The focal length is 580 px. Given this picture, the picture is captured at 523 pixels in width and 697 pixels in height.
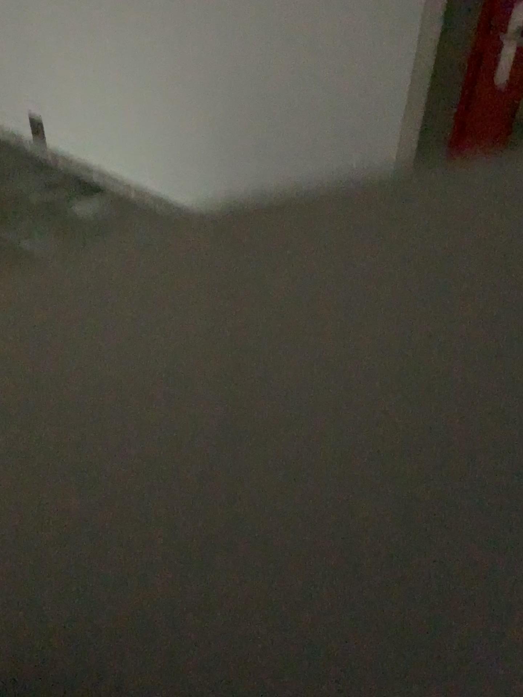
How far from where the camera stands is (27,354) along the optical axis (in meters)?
2.05

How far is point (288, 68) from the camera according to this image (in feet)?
6.76

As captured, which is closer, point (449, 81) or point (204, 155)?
point (449, 81)

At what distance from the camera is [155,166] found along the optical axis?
9.27 ft

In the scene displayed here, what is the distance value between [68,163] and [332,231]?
5.75 ft

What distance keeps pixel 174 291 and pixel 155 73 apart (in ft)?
3.22

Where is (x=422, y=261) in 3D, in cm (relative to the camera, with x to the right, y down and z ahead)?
(63, -31, 223)

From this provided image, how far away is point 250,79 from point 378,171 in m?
0.63

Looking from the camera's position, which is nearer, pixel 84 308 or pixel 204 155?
pixel 84 308

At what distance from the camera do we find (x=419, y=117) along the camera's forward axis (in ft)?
6.26

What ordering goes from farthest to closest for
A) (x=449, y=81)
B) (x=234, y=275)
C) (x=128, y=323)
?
(x=234, y=275) > (x=128, y=323) > (x=449, y=81)

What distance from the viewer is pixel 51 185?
307cm

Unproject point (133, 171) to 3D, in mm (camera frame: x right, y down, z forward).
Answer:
(-652, -871, 2955)

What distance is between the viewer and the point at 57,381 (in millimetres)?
1959

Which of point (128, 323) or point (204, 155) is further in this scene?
point (204, 155)

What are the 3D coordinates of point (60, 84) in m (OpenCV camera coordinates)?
(-1.05, -1.34, 3.00)

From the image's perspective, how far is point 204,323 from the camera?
2.21 meters

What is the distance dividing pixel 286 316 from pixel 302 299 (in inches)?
4.8

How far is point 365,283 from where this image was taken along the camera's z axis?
231 centimetres

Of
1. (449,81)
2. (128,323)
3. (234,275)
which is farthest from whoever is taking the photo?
(234,275)

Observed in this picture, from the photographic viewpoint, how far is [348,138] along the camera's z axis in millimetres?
2043

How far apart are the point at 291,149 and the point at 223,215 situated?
21.6 inches

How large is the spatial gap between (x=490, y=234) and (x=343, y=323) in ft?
2.01
